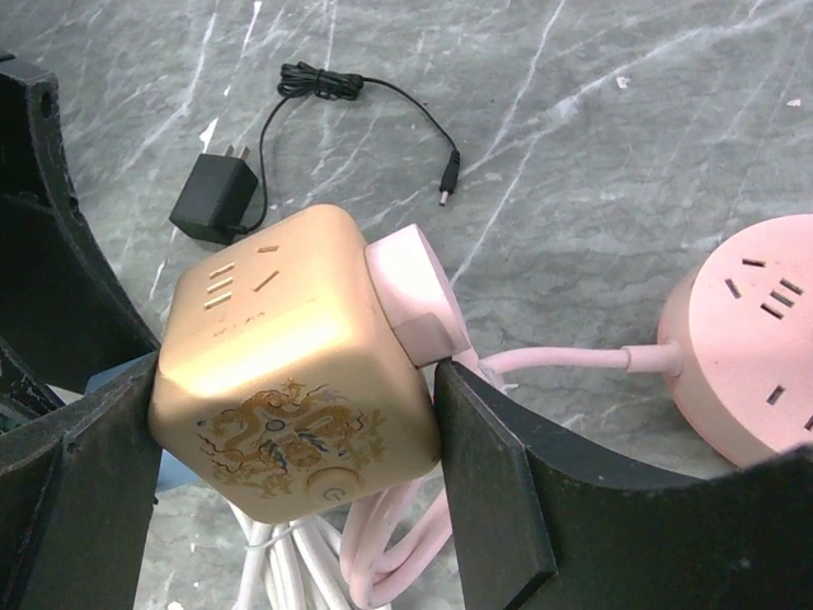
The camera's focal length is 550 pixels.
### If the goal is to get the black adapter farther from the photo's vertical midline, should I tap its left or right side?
right

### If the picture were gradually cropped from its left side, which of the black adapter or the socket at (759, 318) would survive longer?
the socket

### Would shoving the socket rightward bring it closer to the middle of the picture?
no

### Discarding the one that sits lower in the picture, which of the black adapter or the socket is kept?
the black adapter

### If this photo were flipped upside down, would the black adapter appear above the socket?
no

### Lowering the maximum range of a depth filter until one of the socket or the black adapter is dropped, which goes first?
the black adapter

